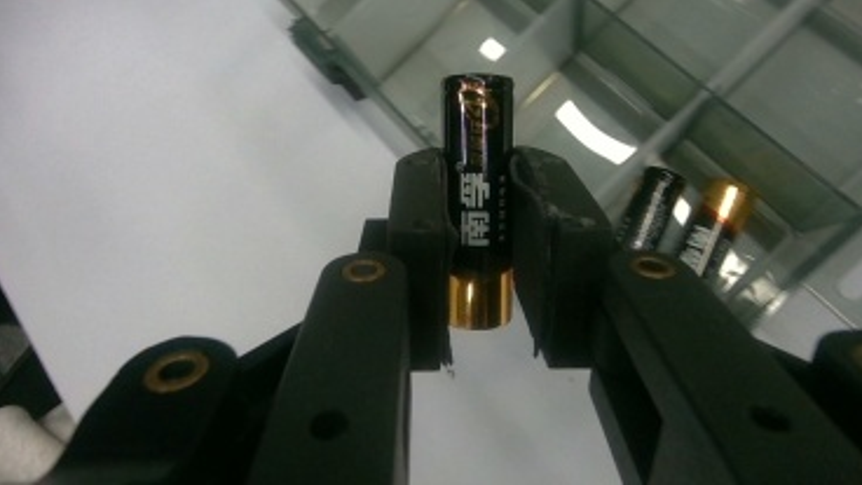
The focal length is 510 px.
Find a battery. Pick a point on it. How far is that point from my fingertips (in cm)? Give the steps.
Where the fingertips would meet: pixel (479, 233), depth ≈ 11.2 cm
Battery: pixel (650, 212), depth ≈ 15.8 cm
Forward = object depth - fingertip depth = 15.8 - 11.2 = 4.6 cm
Right of the fingertips ≈ 5.7 cm
Down from the fingertips ≈ -0.4 cm
Distance = √(forward² + right² + down²) = √(4.6² + 5.7² + (-0.4)²) = 7.3 cm
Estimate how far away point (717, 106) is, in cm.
13.6
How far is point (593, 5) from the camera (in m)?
0.147
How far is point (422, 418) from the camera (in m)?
0.177
